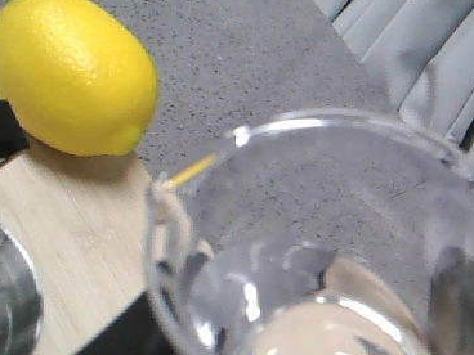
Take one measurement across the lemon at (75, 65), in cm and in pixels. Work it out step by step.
True span ~ 6.6 cm
Edges: (34, 138), (106, 12)
Span in the image = sqrt((106 - 34)**2 + (138 - 12)**2) = 145 px
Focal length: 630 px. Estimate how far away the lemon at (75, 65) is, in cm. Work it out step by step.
Distance from the camera = focal length * true span / span in the image = 630 * 6.6 / 145 = 28.7 cm
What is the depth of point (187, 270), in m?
0.093
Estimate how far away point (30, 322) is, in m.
0.123
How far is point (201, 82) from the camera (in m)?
0.451
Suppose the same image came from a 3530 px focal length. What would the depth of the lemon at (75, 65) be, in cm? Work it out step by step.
Distance from the camera = focal length * true span / span in the image = 3530 * 6.6 / 145 = 160.7 cm
